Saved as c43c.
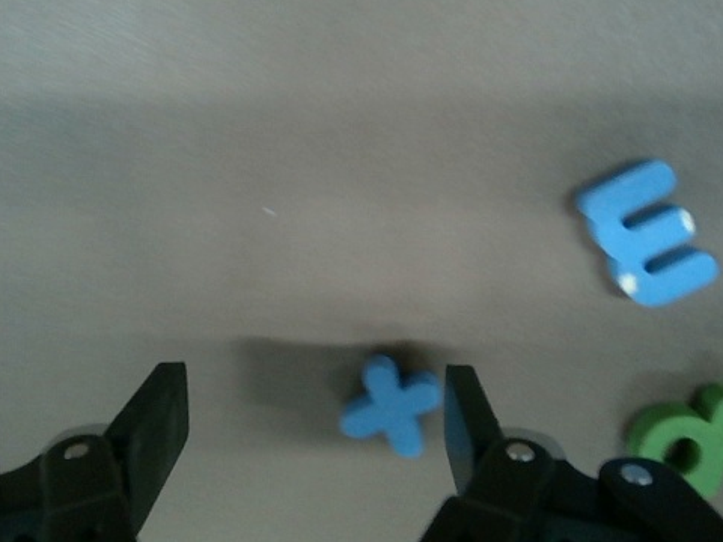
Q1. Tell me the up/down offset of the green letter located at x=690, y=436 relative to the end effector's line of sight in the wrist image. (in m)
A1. I'd say 0.005 m down.

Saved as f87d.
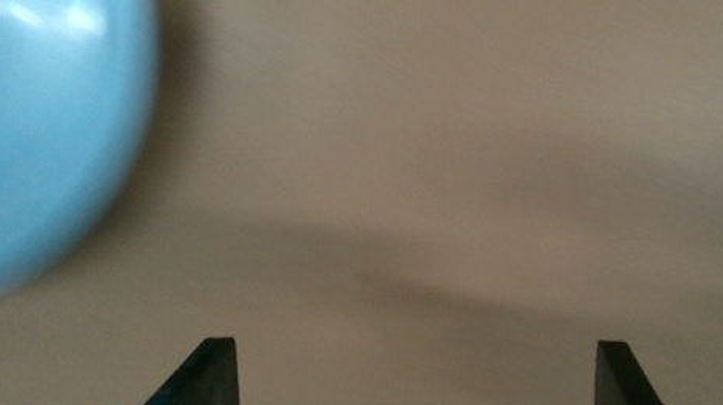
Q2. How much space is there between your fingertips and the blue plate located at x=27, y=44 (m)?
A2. Around 0.186 m, I'd say.

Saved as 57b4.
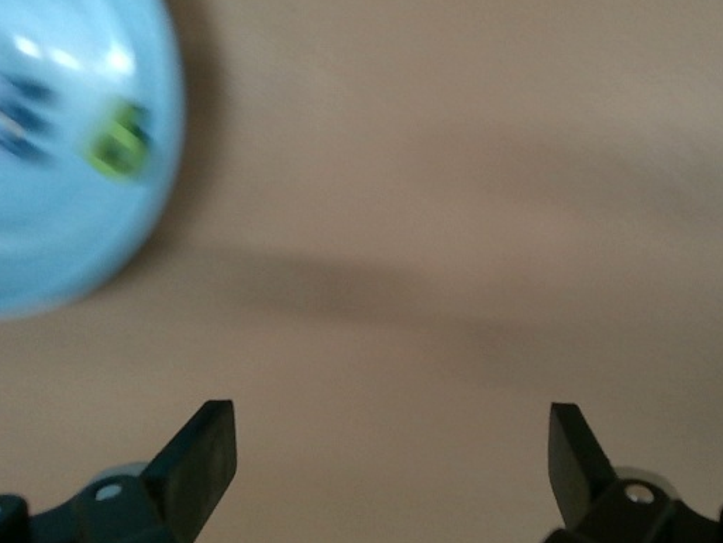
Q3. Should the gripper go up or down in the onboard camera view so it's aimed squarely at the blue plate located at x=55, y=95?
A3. Up, in the image.

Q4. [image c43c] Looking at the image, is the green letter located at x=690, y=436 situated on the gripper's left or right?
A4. The answer is right.

